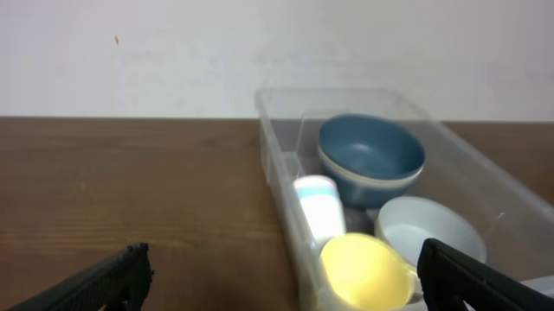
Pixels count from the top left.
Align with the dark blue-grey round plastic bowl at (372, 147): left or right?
That's right.

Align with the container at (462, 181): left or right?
That's right.

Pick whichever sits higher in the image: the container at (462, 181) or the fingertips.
The container at (462, 181) is higher in the image.

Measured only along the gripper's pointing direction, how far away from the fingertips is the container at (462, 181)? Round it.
Looks like 26 cm.

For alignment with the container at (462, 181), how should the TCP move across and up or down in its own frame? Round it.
It's 26 cm right and 13 cm down.

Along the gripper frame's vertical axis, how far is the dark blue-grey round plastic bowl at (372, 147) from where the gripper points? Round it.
It's 13 cm down in the gripper's frame.

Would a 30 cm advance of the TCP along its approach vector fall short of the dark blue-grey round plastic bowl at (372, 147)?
yes

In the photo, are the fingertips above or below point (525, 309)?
In the photo, the fingertips are above point (525, 309).

